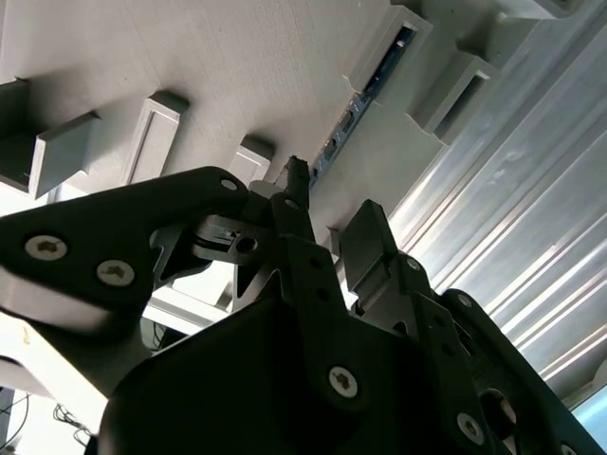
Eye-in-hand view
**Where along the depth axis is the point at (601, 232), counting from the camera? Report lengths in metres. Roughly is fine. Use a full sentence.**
Measured from the camera, the point at (601, 232) is 0.22 metres away.

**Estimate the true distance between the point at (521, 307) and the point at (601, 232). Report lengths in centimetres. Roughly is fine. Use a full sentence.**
Measured in 3D, the distance from the point at (521, 307) to the point at (601, 232) is 7 centimetres.

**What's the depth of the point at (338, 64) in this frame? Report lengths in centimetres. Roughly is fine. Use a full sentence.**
From where the picture was taken, the point at (338, 64) is about 17 centimetres away.

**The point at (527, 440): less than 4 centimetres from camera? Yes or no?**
no

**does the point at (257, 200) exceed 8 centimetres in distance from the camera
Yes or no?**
yes

